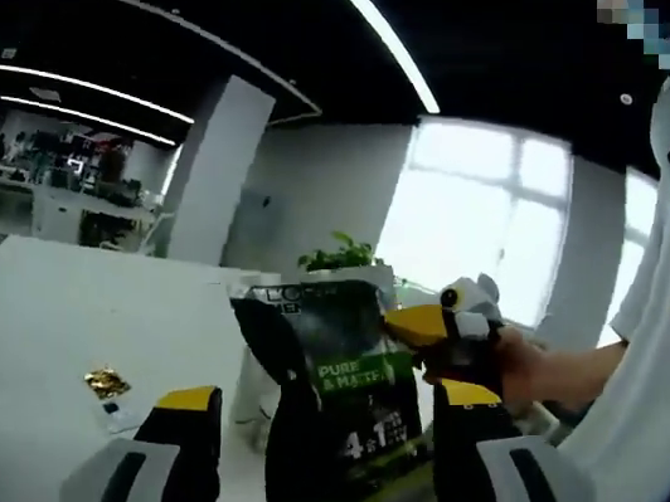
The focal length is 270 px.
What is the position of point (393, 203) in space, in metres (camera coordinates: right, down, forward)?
(0.603, -0.495, 2.682)

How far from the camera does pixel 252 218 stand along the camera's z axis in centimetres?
363.5

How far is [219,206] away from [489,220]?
286.1cm

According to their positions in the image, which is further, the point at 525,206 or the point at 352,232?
the point at 352,232

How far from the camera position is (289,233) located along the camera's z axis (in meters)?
3.28

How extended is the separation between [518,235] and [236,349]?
2.38 metres

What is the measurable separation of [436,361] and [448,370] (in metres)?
0.01

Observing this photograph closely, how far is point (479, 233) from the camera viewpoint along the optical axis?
2197 millimetres

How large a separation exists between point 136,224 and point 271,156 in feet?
7.00

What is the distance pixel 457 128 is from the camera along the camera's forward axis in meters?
2.38

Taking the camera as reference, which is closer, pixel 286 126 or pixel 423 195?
pixel 423 195

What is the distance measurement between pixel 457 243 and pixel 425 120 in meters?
1.42

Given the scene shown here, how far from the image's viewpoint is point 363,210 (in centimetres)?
283.1

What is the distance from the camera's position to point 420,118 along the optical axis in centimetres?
262.7

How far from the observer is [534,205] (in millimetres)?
1911

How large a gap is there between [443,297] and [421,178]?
2535 millimetres

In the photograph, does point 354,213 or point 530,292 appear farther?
point 354,213

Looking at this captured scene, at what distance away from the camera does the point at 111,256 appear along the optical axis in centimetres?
77.9

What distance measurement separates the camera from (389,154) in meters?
2.77

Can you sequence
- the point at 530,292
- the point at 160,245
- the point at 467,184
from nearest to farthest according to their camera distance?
1. the point at 530,292
2. the point at 467,184
3. the point at 160,245

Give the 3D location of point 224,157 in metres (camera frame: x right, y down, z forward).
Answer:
(-1.247, -1.079, 2.742)

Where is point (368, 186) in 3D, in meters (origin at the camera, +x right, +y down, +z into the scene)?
(0.364, -0.700, 2.841)

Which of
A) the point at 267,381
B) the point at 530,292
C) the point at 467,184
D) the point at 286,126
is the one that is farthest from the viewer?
the point at 286,126
